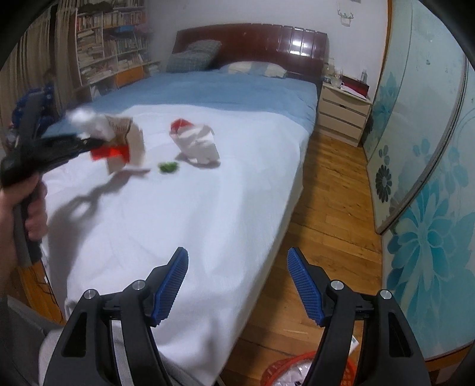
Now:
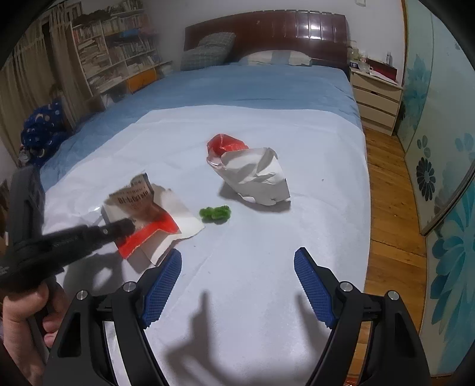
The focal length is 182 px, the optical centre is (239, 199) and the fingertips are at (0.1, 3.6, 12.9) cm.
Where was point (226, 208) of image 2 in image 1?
[176, 164]
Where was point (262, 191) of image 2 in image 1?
[200, 152]
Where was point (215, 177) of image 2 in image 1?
[176, 149]
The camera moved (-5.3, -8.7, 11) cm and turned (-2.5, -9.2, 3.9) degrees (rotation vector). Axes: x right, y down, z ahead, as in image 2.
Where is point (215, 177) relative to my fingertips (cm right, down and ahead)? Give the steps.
Same point in image 1: (176, 149)
Lens distortion: too large to triangulate
Depth ≈ 27.9 cm
Right of the camera = (x - centre x) · depth / focal length = (215 - 239) · 27.9 / 182 = -3.7 cm
Down from the camera = (y - centre y) · depth / focal length = (177 - 199) · 27.9 / 182 = -3.4 cm
Offset = (right, down, depth) - fingertips = (-3.7, -3.4, 27.9) - (0.1, 3.6, 12.9) = (-3.8, -7.0, 15.0) cm
Between the fingers? no
